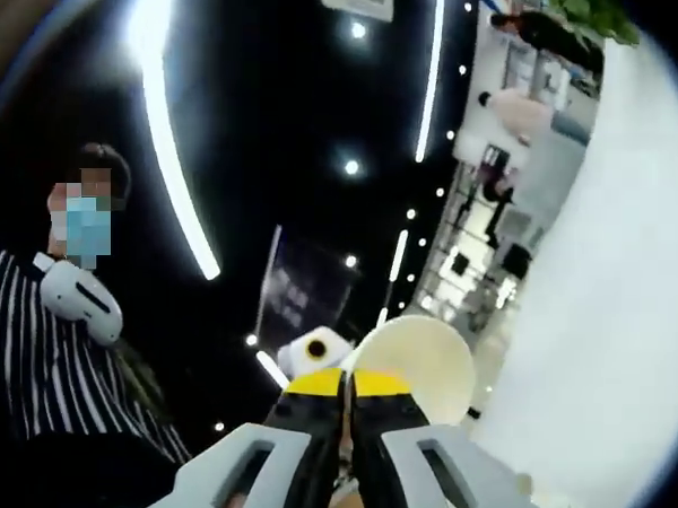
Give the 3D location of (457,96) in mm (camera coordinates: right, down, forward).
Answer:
(2404, -3304, 3730)

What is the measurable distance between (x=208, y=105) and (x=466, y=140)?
15.695 feet

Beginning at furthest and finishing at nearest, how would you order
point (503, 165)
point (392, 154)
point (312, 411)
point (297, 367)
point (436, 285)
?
point (436, 285), point (392, 154), point (503, 165), point (297, 367), point (312, 411)

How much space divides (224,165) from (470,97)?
15.480 ft

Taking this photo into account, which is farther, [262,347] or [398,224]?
[398,224]

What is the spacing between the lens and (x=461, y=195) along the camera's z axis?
5.05 meters

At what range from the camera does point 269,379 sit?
11.866 feet

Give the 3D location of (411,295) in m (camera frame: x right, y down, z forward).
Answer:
(1.989, 1.119, 6.272)

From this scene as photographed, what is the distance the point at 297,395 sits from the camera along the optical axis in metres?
0.08

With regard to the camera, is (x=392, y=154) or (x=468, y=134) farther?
(x=468, y=134)

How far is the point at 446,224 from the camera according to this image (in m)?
5.48

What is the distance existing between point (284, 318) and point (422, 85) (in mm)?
3967

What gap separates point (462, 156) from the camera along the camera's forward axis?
4.43 metres

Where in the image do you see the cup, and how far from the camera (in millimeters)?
(417, 366), 131 millimeters

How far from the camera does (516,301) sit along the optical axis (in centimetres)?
337.7

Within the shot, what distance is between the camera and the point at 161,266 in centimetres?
182.5

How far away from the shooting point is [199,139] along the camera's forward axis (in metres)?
1.67

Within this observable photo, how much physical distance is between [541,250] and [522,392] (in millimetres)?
799
